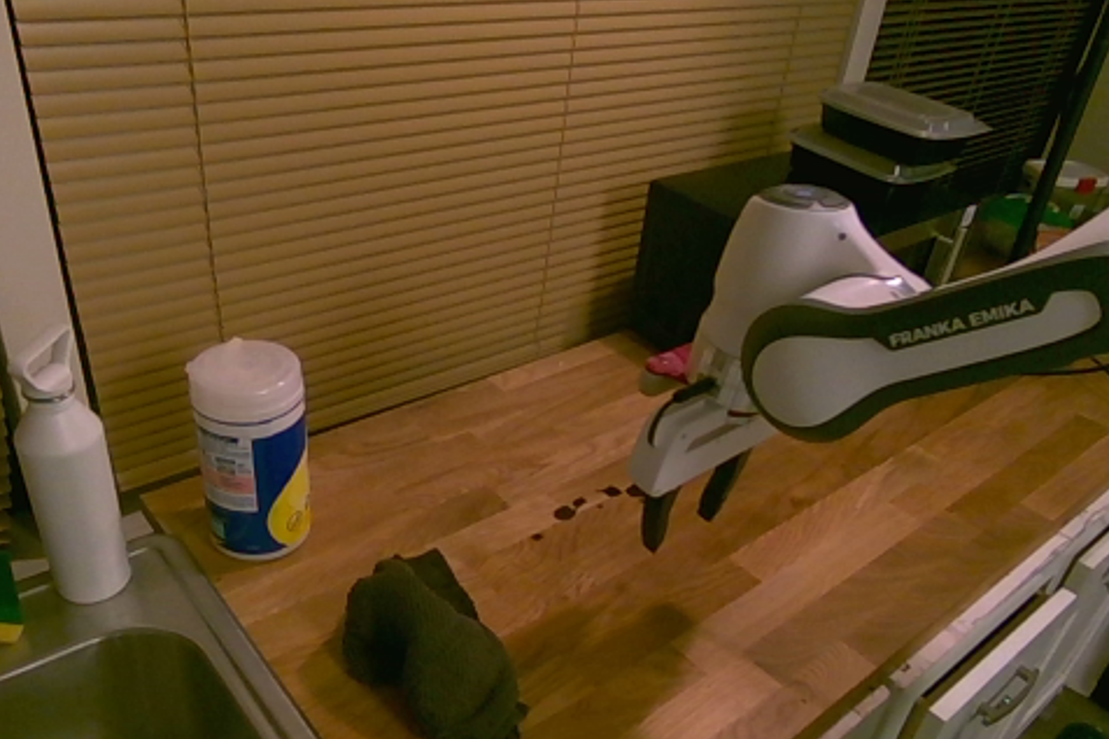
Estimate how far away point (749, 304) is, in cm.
72.2
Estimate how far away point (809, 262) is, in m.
0.693
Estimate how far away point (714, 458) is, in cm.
82.1
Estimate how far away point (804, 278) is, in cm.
70.1
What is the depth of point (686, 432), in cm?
75.6
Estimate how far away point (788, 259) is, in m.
0.694
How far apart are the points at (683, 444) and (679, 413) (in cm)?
2.6
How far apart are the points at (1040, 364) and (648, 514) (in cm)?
38.2
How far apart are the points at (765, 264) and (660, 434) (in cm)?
15.8
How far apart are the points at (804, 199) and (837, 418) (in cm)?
18.3
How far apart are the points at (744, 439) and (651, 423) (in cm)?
12.3
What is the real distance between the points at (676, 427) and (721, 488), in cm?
18.2
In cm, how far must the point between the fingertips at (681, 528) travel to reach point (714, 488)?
5.1
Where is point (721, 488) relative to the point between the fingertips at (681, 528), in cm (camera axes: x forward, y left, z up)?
-0.1, -3.9, 3.9
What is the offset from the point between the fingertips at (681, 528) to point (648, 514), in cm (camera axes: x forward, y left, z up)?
-5.0, 4.0, 1.9
